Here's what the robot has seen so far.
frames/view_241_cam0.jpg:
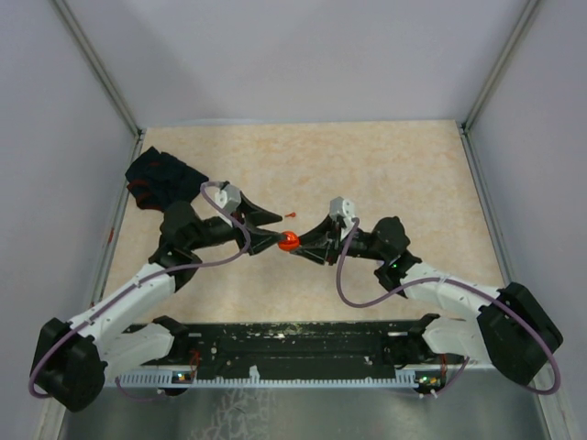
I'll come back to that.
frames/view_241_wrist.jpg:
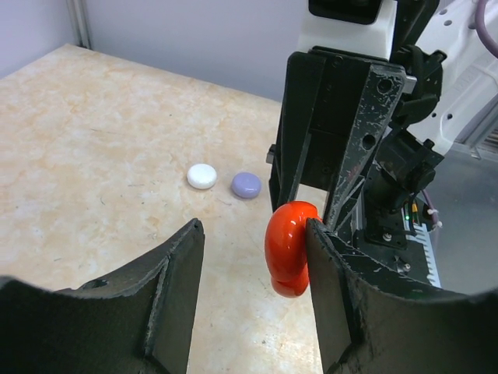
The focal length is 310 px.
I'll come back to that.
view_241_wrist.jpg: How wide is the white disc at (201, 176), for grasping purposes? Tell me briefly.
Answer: The white disc at (201, 176): about 4.9 cm.
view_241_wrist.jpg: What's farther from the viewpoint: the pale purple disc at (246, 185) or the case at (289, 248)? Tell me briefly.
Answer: It's the pale purple disc.
